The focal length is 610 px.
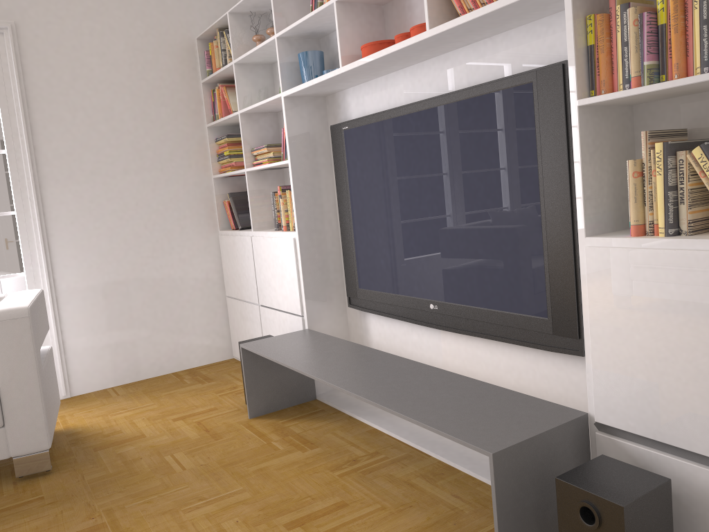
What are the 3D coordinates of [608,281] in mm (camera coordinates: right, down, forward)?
(773, 86, 1865)

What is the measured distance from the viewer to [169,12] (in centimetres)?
452

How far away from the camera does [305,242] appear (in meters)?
3.66

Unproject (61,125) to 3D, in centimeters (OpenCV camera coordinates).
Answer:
(-199, -87, 416)

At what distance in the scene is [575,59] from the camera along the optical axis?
188 centimetres

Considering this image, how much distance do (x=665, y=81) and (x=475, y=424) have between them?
1182 millimetres

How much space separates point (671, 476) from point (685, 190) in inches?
32.4

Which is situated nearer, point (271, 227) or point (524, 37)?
point (524, 37)

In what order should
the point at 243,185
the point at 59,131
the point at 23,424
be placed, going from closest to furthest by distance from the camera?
the point at 23,424
the point at 59,131
the point at 243,185

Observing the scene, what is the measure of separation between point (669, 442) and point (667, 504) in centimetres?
20

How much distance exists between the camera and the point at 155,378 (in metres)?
4.51

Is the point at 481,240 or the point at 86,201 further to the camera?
the point at 86,201

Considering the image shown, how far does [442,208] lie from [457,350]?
2.32 ft

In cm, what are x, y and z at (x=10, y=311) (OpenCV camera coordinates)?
(-162, 27, 289)

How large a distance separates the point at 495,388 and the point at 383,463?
74 centimetres

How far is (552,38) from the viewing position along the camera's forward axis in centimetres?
227

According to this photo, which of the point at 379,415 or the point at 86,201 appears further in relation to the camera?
the point at 86,201

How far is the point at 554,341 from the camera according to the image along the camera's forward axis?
7.80 ft

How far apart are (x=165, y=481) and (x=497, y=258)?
1.80 m

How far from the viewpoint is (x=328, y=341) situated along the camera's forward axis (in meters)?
3.32

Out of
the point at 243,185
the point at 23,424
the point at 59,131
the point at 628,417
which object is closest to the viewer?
the point at 628,417

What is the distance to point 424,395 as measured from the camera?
2333 millimetres

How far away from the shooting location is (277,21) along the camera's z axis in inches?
139
